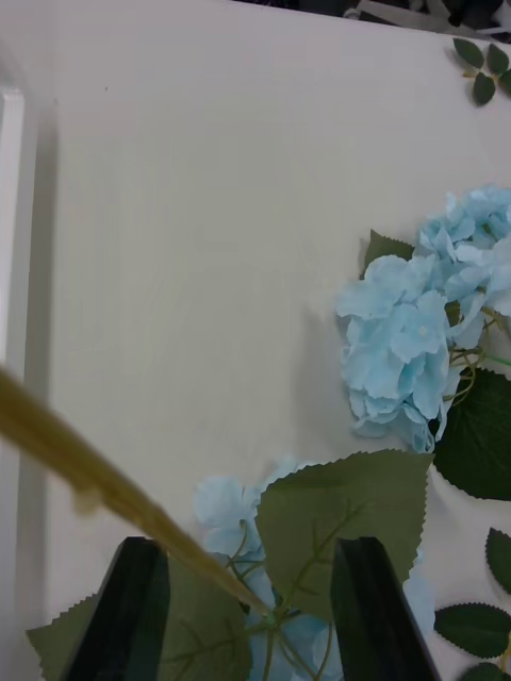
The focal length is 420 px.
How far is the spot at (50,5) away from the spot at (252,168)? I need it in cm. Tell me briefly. ~22.7 cm
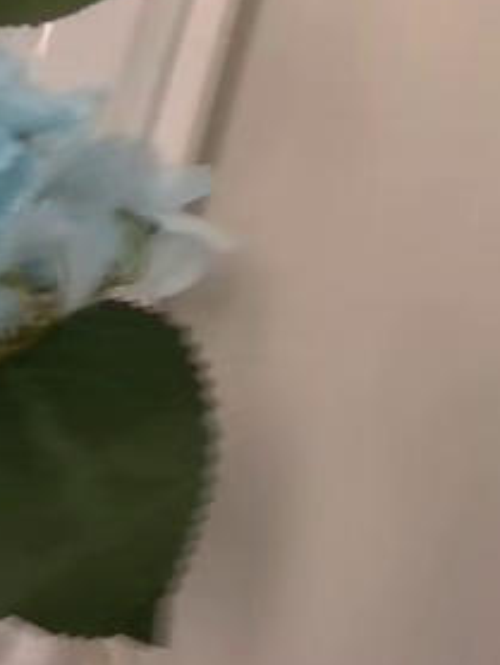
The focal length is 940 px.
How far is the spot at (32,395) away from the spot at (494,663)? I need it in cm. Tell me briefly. ~23.6 cm
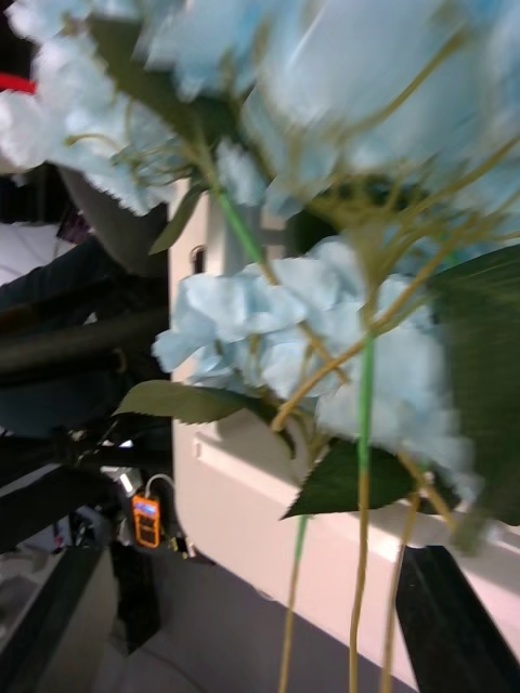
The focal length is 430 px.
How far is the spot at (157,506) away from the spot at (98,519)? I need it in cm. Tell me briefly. ~55.1 cm
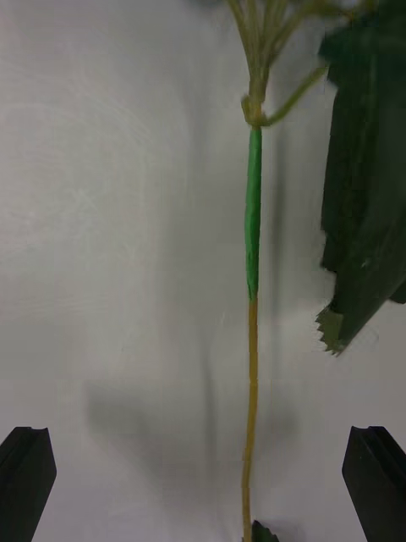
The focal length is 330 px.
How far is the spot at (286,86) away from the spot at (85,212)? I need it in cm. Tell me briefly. ~7.9 cm
